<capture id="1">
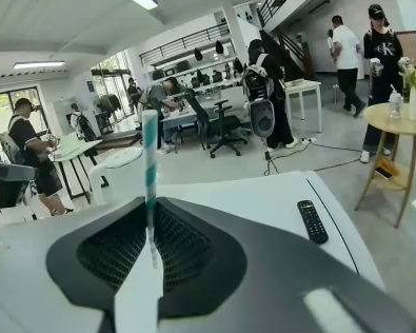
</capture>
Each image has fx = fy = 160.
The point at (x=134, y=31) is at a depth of 2.7 m.
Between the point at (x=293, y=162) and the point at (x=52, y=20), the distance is 4.0 m.
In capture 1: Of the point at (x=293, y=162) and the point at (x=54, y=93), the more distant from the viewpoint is the point at (x=54, y=93).
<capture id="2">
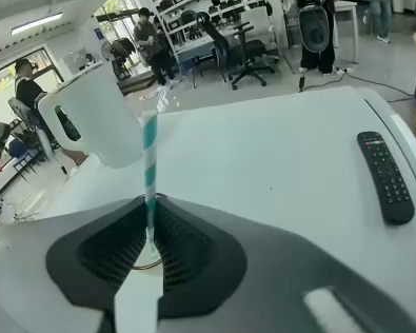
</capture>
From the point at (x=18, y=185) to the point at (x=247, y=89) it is 5.0 m.
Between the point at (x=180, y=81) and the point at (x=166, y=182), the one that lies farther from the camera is the point at (x=180, y=81).
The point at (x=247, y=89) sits 1.9 m from the camera.
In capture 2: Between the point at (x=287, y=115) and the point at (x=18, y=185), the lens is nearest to the point at (x=287, y=115).
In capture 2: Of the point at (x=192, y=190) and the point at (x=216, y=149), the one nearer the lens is the point at (x=192, y=190).
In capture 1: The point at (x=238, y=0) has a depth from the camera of 2.3 m.
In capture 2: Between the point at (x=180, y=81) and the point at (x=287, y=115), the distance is 3.0 m.
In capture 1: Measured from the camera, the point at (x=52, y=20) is 1.0 m away.
